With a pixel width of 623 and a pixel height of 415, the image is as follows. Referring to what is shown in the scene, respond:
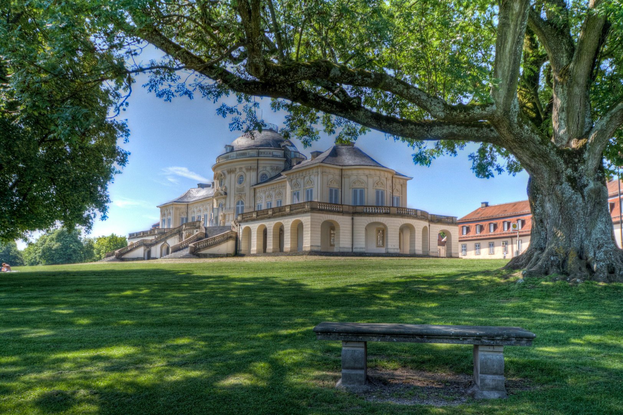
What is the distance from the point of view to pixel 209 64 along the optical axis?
10.9m

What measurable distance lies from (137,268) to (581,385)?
23.7 meters

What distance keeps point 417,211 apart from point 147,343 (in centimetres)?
3755

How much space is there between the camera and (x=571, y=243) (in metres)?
11.8

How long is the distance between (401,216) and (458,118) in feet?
98.7

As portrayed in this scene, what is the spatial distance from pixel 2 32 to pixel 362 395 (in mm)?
9593

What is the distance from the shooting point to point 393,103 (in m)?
15.4

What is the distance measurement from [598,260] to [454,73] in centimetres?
629

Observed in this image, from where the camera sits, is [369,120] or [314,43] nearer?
[369,120]

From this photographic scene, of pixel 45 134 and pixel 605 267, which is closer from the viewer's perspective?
pixel 605 267

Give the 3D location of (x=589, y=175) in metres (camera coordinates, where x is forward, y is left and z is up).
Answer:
(11.98, -7.72, 0.89)

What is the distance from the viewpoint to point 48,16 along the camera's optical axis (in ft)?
26.6

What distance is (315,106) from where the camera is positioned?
12031 mm

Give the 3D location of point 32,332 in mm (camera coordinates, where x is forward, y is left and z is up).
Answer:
(7668, 4960, -2219)

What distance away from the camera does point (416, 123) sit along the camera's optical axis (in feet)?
38.8

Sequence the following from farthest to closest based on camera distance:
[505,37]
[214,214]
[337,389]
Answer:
[214,214], [505,37], [337,389]

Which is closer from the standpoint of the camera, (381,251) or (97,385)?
(97,385)

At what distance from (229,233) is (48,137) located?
91.1ft

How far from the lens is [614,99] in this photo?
1369 cm

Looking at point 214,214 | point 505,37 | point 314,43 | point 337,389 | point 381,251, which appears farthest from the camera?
point 214,214

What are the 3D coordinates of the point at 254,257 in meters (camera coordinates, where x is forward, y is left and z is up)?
(37.38, 4.94, -4.30)

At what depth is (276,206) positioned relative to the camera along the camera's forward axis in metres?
49.0

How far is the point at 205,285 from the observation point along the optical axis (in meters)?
15.0
